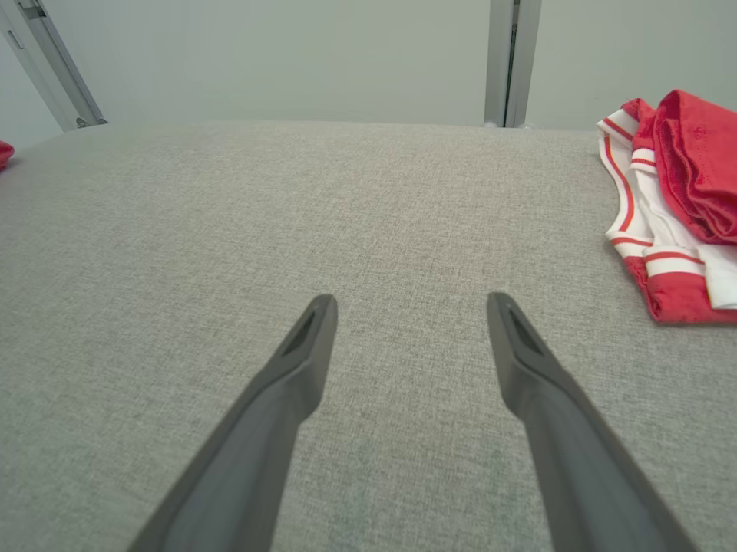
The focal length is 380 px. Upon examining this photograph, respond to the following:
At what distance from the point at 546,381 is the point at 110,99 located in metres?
1.211

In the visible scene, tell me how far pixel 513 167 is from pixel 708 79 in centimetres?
53.2

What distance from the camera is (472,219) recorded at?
0.235 meters

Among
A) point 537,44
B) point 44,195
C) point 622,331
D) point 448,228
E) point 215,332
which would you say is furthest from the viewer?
point 537,44

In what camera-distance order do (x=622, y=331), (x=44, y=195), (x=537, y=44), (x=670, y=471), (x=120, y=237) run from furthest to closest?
(x=537, y=44), (x=44, y=195), (x=120, y=237), (x=622, y=331), (x=670, y=471)

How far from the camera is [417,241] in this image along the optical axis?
0.738 ft

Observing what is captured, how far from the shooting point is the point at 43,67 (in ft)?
2.841

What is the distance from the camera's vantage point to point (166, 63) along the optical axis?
2.780 ft

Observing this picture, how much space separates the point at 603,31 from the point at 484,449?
26.70 inches

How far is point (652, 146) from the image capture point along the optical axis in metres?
0.229

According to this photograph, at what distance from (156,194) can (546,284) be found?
29.9cm

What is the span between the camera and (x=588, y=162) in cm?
27.8

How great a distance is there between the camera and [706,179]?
193 millimetres

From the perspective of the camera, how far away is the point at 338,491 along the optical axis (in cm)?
13.7

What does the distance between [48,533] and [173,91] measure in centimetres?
96.6

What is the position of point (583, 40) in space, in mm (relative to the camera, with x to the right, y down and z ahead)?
(337, -371, 559)

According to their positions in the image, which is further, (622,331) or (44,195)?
(44,195)

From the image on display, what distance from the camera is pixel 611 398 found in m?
0.142

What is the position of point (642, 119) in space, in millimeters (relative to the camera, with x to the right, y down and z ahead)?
(186, -107, 240)

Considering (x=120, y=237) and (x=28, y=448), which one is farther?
(x=120, y=237)

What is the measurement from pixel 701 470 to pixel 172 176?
0.391 m

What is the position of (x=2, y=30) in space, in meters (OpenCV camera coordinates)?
(-0.738, -0.496, 0.762)
